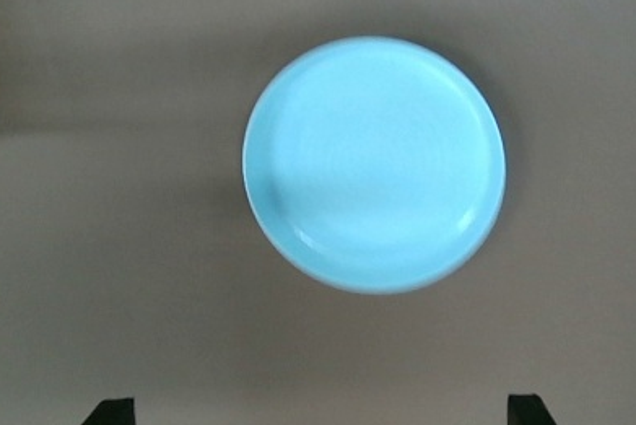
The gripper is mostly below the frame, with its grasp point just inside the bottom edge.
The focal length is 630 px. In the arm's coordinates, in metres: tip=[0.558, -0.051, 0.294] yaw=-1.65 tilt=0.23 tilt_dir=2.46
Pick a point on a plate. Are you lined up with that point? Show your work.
Plate: pixel (374, 166)
Where the gripper would land: (398, 136)
Error right in the picture ~ -0.017 m
Error up in the picture ~ -0.022 m
Picture right, in the arm's axes = (cos(yaw), sin(yaw)) = (cos(-1.65), sin(-1.65)) = (-0.079, -0.997)
Picture up, in the arm's axes = (-sin(yaw), cos(yaw)) = (0.997, -0.079)
Move = error right * picture right + error up * picture up = -0.017 * (-0.079, -0.997) + (-0.022) * (0.997, -0.079) = (-0.021, 0.019) m
Target = tip + move = (0.558, -0.051) + (-0.021, 0.019) = (0.537, -0.032) m
Length of the move = sqrt((-0.021)**2 + 0.019**2) = 0.028 m
Lined up (within 0.02 m)? 0.028 >= 0.02, so no
